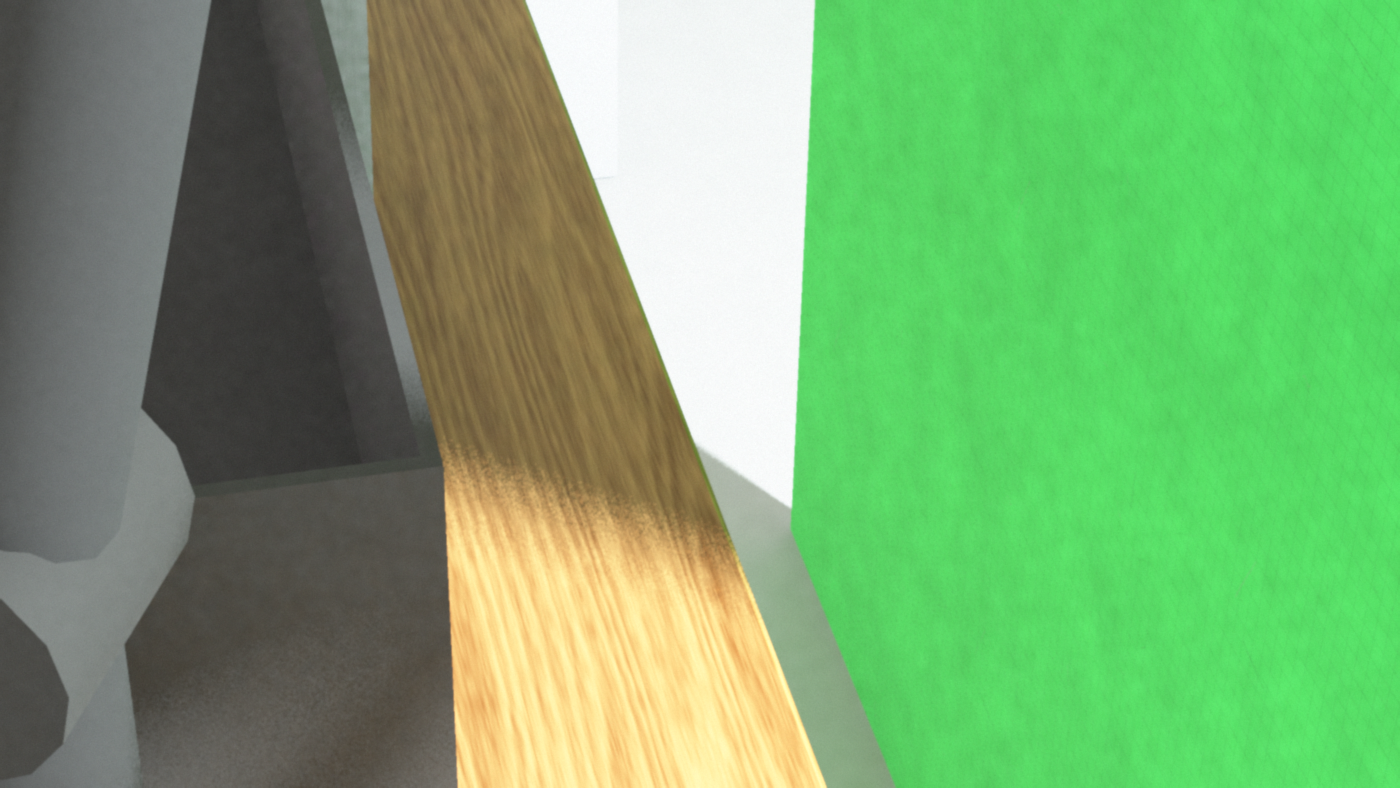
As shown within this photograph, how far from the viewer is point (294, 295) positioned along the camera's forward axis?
991 millimetres

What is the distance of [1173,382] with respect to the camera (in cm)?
137.4

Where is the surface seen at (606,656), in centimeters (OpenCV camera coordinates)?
(-2.7, 7.6, 85.6)

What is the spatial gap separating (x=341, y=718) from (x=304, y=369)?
0.684 feet

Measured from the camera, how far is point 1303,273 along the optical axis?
1.21m

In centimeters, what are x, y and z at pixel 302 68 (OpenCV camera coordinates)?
(-12.8, -10.5, 95.7)

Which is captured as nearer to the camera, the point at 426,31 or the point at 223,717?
the point at 223,717

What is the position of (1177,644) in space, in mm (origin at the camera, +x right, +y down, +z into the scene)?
(227, 119, 1414)

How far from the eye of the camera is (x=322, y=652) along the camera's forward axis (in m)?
0.76

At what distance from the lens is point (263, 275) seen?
1.00 m

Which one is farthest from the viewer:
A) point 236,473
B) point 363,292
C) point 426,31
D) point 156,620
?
point 426,31

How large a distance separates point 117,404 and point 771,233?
1.93 m

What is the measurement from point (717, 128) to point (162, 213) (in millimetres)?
2087

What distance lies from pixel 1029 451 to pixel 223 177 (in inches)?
26.12

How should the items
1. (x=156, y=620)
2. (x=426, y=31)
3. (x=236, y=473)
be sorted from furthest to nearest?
(x=426, y=31)
(x=236, y=473)
(x=156, y=620)

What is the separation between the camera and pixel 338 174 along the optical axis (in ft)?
2.86

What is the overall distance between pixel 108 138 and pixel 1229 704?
0.91 meters

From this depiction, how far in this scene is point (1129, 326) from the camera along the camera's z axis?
142.3cm

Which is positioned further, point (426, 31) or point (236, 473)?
point (426, 31)

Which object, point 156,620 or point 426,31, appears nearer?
point 156,620

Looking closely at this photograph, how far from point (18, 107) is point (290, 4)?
0.44 m

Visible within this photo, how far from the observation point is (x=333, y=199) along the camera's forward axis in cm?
90.0

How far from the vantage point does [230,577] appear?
29.06 inches
